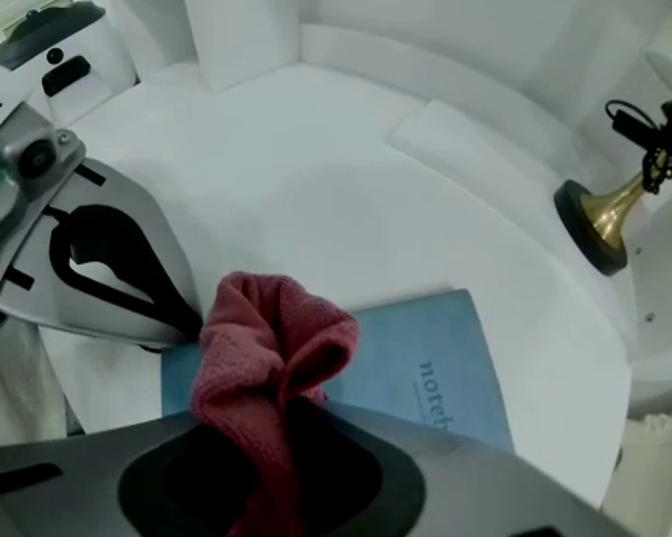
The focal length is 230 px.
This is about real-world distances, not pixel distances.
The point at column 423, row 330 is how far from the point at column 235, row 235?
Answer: 14.9 centimeters.
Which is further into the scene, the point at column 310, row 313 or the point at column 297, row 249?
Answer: The point at column 297, row 249.
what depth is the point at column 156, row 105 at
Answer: 27.4 centimeters.
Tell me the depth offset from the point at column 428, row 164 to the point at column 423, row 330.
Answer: -10.1 centimeters.
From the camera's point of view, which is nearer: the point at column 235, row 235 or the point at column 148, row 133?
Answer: The point at column 235, row 235.
